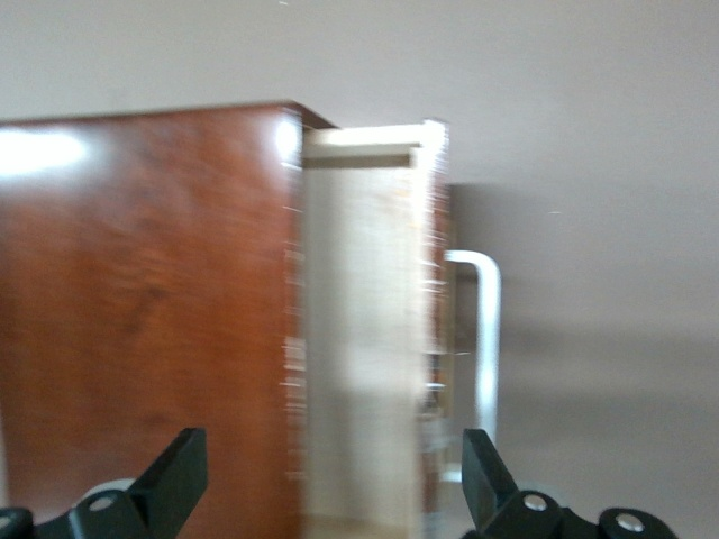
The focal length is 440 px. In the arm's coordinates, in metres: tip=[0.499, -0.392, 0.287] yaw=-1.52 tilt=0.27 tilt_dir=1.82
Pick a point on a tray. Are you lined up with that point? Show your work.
Tray: pixel (365, 338)
Going straight down, the gripper lands at: (401, 336)
Gap right in the image ≈ -0.025 m
Gap up in the image ≈ -0.003 m
Image right, in the arm's axes = (cos(yaw), sin(yaw)) = (cos(-1.52), sin(-1.52)) = (0.051, -0.999)
Image up, in the arm's axes = (-sin(yaw), cos(yaw)) = (0.999, 0.051)
Move = gap right × image right + gap up × image up = -0.025 × (0.051, -0.999) + (-0.003) × (0.999, 0.051) = (-0.004, 0.025) m
Goal = tip + move = (0.499, -0.392) + (-0.004, 0.025) = (0.495, -0.367) m
Distance to move = √((-0.004)² + 0.025²) = 0.025 m
Lined up (within 0.02 m)? 0.025 ≥ 0.02, so no
